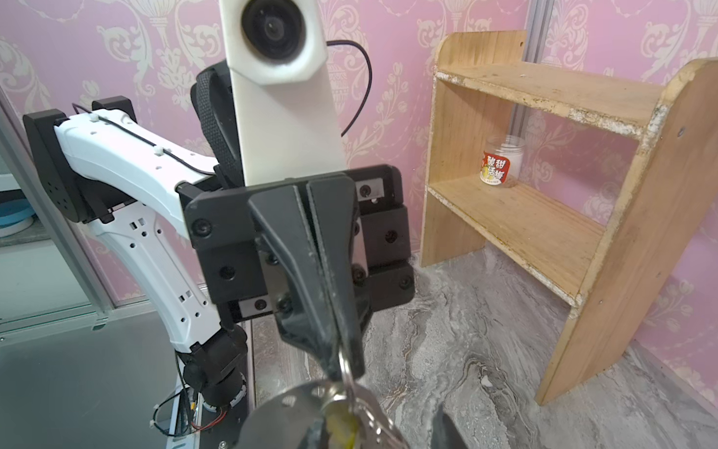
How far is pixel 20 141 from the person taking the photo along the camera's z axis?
59.2 cm

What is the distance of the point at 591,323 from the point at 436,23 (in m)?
0.605

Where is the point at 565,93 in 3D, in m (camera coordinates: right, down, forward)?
(0.272, -0.160, 0.427)

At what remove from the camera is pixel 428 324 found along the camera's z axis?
67.8 centimetres

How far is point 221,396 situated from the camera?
51.8 centimetres

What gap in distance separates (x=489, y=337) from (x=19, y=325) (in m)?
0.978

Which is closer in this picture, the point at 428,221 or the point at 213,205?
the point at 213,205

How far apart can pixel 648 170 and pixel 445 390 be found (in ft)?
1.384

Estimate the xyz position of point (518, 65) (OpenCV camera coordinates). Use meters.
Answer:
(0.303, -0.280, 0.624)

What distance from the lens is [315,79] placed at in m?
0.144

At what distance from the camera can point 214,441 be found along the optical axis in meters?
0.500

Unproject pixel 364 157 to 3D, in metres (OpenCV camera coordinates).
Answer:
(0.017, -0.146, 0.793)

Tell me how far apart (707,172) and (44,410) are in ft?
3.333

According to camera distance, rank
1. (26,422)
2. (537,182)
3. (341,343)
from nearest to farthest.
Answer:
(341,343)
(26,422)
(537,182)

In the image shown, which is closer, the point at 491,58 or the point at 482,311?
the point at 491,58

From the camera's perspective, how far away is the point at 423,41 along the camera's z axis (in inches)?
27.99

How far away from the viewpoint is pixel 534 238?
53.9cm

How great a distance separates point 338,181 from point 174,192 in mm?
215

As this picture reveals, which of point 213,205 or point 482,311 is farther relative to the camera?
point 482,311

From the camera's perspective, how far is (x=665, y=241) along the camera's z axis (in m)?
0.415

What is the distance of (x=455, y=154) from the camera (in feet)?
2.316

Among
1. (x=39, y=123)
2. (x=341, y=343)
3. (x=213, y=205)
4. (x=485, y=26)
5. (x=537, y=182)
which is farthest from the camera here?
(x=537, y=182)

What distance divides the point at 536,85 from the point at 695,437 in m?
0.562
